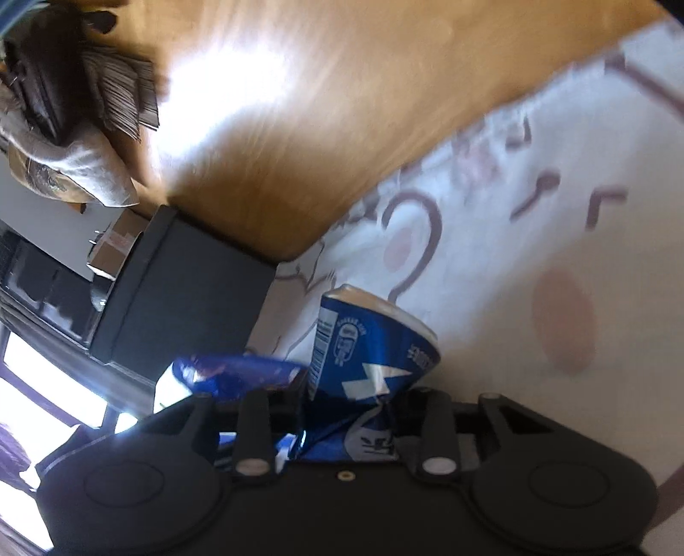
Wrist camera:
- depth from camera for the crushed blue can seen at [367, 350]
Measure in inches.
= 3.8
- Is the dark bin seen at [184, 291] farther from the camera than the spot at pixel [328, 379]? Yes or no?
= yes
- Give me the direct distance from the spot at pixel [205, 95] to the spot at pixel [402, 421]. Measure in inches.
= 14.0
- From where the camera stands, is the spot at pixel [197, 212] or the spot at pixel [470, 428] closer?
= spot at pixel [470, 428]
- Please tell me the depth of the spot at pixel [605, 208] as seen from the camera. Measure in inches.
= 3.9
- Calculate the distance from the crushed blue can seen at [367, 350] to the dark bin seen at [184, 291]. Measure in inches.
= 24.6
